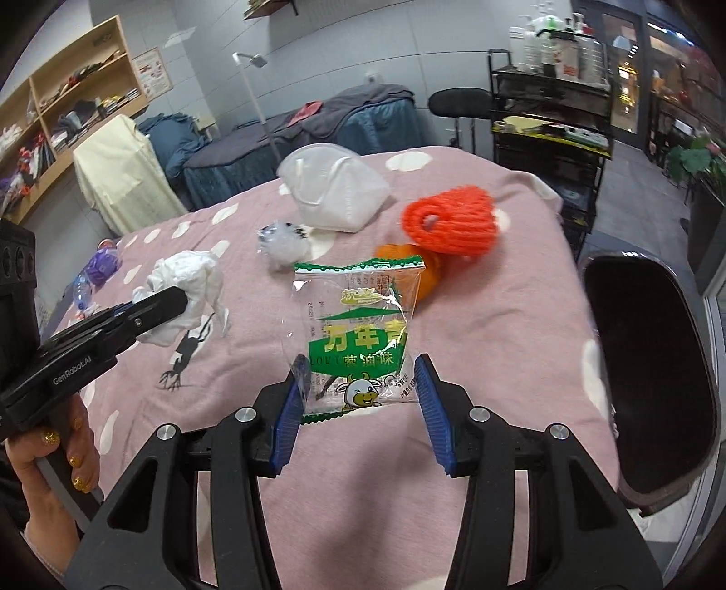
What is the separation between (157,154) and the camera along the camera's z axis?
62.34 inches

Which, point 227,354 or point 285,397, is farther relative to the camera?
point 227,354

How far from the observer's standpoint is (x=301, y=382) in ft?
0.317

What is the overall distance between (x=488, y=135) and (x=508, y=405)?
1178mm

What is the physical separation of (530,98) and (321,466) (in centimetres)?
85.5

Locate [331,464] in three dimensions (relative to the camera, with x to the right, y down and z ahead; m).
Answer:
(-0.020, 0.106, 0.149)

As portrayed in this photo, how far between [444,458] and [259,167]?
1243mm

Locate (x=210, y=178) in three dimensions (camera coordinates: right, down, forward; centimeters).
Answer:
(-94.1, -70.7, 142.2)

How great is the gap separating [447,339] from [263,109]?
91.12 inches

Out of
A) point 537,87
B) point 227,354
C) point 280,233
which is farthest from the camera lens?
point 537,87

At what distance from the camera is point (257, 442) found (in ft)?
0.221

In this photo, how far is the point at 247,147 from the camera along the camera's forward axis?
105.2cm

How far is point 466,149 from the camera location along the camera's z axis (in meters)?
1.051

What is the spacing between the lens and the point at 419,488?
0.397ft

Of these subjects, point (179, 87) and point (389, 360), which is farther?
point (179, 87)

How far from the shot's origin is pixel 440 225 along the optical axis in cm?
20.7

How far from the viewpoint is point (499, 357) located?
6.51 inches

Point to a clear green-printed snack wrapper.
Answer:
[359, 331]
